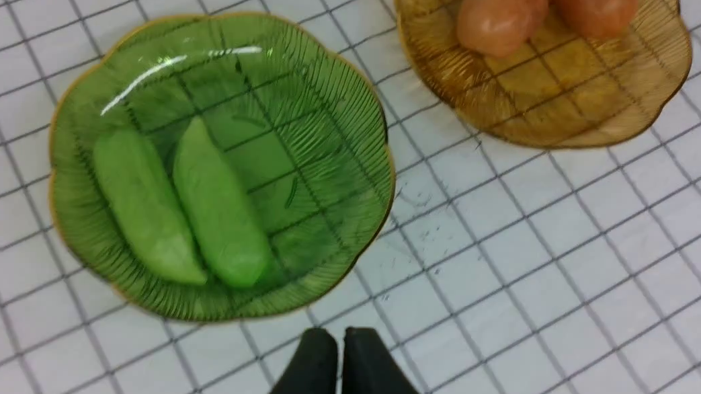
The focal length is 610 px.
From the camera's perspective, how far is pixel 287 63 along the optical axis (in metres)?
0.494

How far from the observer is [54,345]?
0.416 metres

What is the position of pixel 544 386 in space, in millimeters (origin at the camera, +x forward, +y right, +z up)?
(447, 142, -139)

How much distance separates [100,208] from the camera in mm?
444

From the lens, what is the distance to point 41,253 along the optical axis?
1.431ft

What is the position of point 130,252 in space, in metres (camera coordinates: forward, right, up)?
(0.437, -0.160, -0.040)

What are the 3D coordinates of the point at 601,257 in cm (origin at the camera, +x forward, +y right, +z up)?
(49.0, 19.9, -4.8)

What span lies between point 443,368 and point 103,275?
9.76 inches

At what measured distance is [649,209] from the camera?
0.510 m

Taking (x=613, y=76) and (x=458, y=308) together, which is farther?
(x=613, y=76)

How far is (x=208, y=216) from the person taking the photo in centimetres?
41.2

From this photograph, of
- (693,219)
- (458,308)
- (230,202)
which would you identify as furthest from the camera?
(693,219)

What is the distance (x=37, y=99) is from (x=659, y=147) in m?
0.514

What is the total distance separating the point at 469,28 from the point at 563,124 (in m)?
0.114

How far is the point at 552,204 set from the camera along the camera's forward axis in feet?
1.640

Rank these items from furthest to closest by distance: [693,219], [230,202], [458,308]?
1. [693,219]
2. [458,308]
3. [230,202]

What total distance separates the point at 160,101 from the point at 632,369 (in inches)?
16.34

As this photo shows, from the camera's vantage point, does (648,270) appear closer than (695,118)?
Yes

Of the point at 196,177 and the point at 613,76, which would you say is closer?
the point at 196,177

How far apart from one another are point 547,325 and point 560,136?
0.154 m

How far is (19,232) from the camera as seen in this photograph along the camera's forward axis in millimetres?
439

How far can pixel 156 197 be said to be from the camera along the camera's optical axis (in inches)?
16.28

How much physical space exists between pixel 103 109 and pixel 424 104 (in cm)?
25.5
